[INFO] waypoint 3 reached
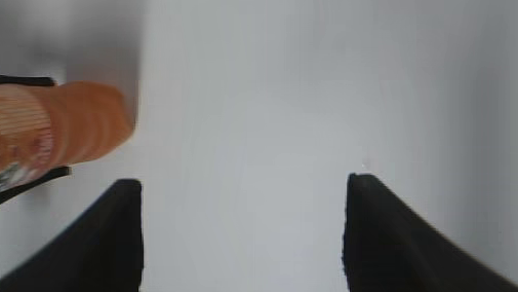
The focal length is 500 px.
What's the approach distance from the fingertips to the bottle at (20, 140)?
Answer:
13.7 centimetres.
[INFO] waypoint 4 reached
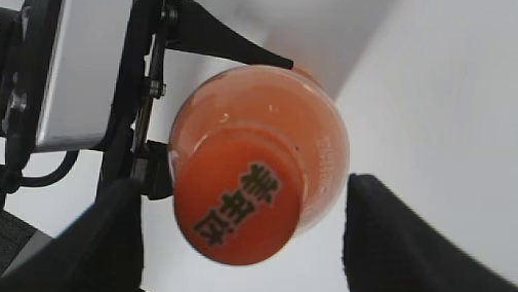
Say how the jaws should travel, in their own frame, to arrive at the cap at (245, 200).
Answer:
Right 0.0 centimetres / up 1.1 centimetres / back 0.9 centimetres.
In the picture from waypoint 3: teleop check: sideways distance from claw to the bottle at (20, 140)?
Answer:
Left 11.4 centimetres.
